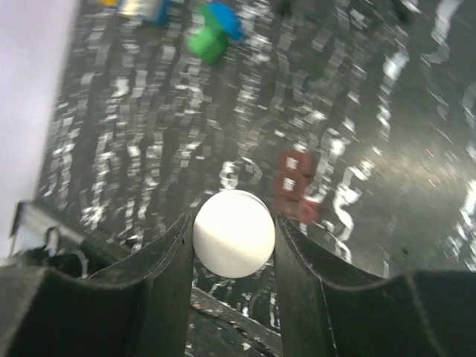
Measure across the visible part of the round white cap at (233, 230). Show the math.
Actual size: about 4.0 cm
Edges: (233, 190), (233, 277)
Apparent size = 277 - 190 = 87 px
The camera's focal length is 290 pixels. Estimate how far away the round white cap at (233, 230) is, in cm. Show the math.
Distance = focal length * actual size / apparent size = 290 * 4.0 / 87 = 13.3 cm
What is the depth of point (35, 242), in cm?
70.5
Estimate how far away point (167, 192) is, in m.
0.50
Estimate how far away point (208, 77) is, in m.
0.47
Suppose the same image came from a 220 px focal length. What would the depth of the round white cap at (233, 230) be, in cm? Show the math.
Distance = focal length * actual size / apparent size = 220 * 4.0 / 87 = 10.1 cm
